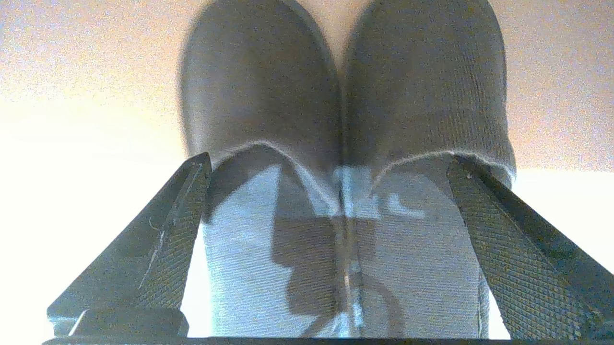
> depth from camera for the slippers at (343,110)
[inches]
8.3
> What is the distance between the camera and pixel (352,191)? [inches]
7.6
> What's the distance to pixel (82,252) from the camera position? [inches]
7.9
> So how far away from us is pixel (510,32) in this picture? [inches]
8.2
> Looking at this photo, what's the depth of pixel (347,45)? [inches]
8.6
